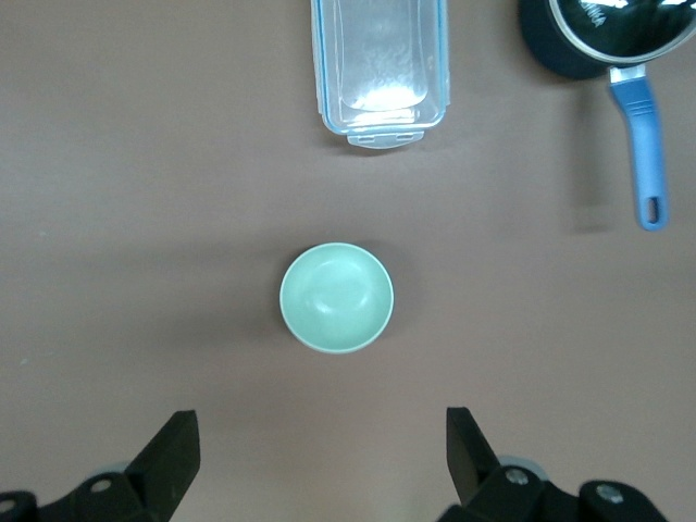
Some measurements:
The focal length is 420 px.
**Question:** What would you say the width of the green bowl is, in centimeters? Just the number.
**Answer:** 13.9

**Question:** Please tell me the depth of the blue handle as seen from the camera. I need it in centimeters. Just the number.
**Answer:** 43.3

**Question:** What is the Euclidean distance between the green bowl located at (337, 293) and the blue handle located at (632, 92), in centimeters? Just the number.
**Answer:** 39.1

